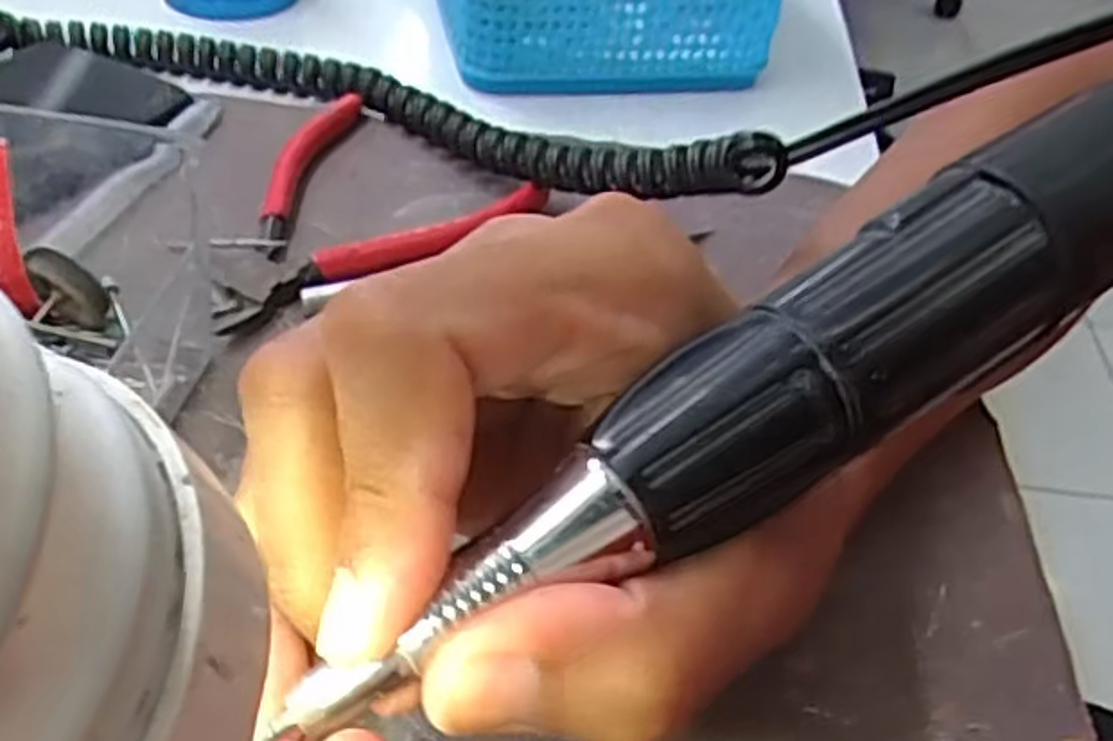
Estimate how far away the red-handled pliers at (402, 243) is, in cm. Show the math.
Edges: (215, 323), (543, 189)
Physical size parallel to the image plane ~ 11.3 cm
Apparent size = sqrt((543 - 215)**2 + (323 - 189)**2) = 354 px
Focal length ~ 1030 px
Depth = focal length * physical size / apparent size = 1030 * 11.3 / 354 = 32.9 cm
